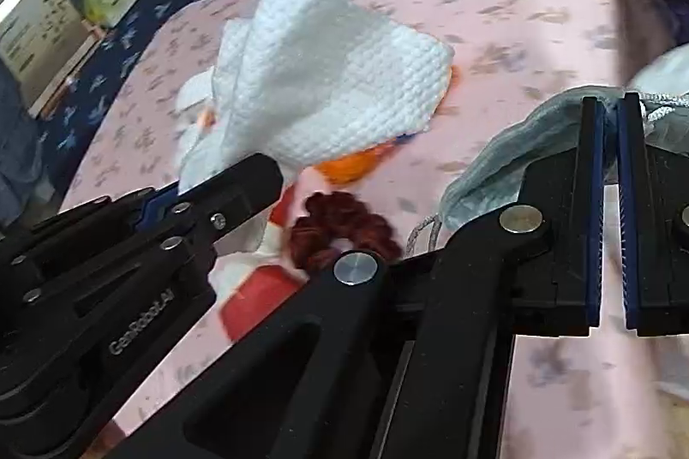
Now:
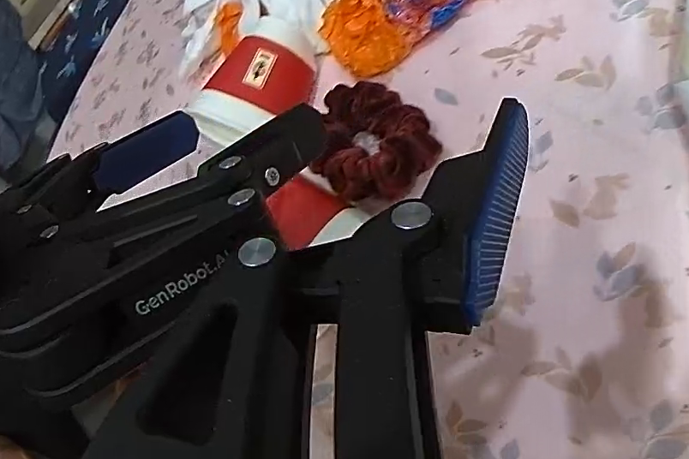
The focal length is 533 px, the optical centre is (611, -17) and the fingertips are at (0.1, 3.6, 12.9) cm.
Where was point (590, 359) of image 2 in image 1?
[524, 433]
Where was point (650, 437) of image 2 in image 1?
out of view
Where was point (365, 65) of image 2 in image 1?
[338, 174]
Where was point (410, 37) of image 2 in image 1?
[376, 148]
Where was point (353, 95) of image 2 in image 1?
[328, 203]
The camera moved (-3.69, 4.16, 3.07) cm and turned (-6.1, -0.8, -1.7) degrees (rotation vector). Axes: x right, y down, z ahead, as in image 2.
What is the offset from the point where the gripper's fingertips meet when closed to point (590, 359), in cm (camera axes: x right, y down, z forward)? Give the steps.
In image 1: (524, 433)
Lens distortion: too large to triangulate
Depth ≈ 18.0 cm
Right of the camera ≈ -0.9 cm
Down from the camera ≈ 15.6 cm
From the fingertips = (right, down, depth) − fingertips = (-0.9, 15.6, 18.0) − (0.1, 3.6, 12.9) = (-1.0, 12.0, 5.1) cm
Between the fingers? no
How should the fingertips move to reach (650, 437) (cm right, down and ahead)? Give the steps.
In image 1: out of view, so can't triangulate
Depth ≈ 15.1 cm
Right of the camera ≈ 1.5 cm
Down from the camera ≈ 17.8 cm
From the fingertips = (right, down, depth) − fingertips = (1.5, 17.8, 15.1) − (0.1, 3.6, 12.9) = (1.4, 14.2, 2.2) cm
Between the fingers? no
